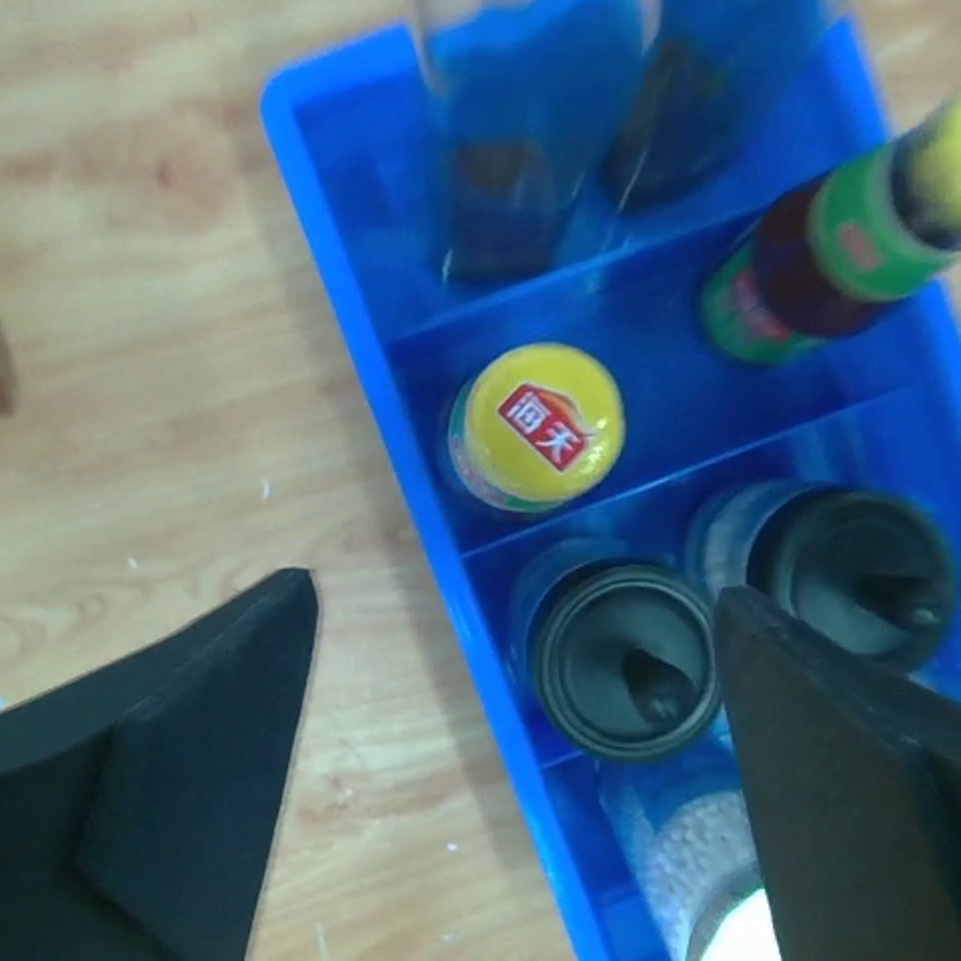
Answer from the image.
<question>Can you tell me whether the lid at (545, 411) or the yellow-capped bottle at (873, 225) is closer to the camera?</question>
<answer>Of the lid at (545, 411) and the yellow-capped bottle at (873, 225), the camera is closer to the lid.</answer>
<question>Calculate the distance from the lid at (545, 411) to the yellow-capped bottle at (873, 225).</question>
<answer>From the lid at (545, 411) to the yellow-capped bottle at (873, 225) it is 10.9 cm.</answer>
<question>How wide is the lid at (545, 411) where the fingers would close on it?</question>
<answer>The breadth of the lid at (545, 411) is about 3.3 cm.</answer>
